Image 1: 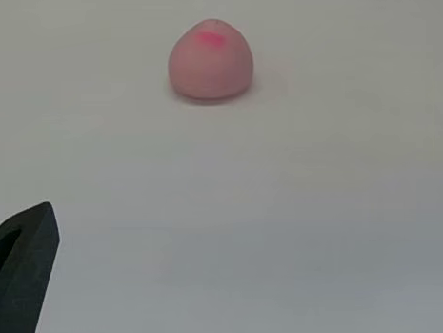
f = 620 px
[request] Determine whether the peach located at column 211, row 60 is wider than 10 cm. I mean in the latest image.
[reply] No
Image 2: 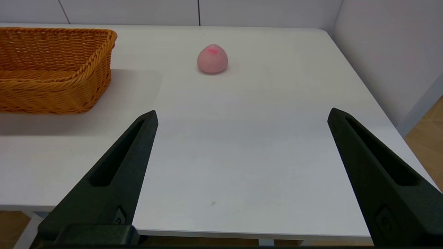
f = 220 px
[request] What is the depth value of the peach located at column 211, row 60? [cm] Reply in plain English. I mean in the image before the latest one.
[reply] I'd say 45.2 cm.
